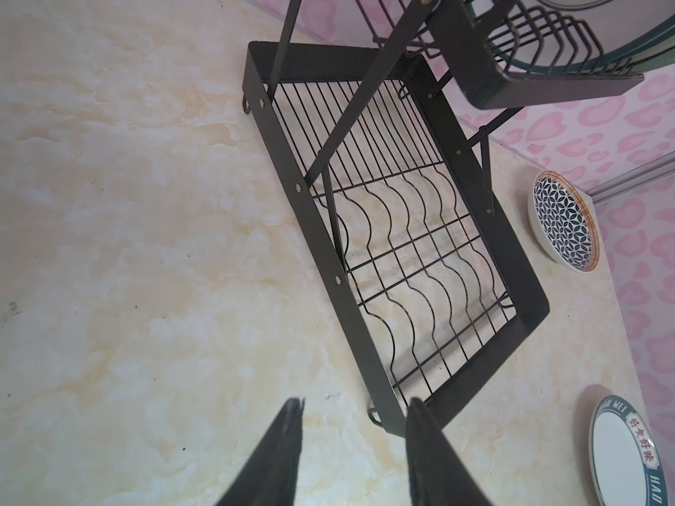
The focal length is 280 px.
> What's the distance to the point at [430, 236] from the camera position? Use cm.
40.6 centimetres.
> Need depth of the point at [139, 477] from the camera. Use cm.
22.4 centimetres.
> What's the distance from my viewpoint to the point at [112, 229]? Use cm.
26.6 centimetres.
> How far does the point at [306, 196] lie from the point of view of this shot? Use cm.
28.0 centimetres.
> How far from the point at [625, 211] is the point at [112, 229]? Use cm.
101.1 centimetres.
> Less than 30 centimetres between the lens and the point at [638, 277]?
No.
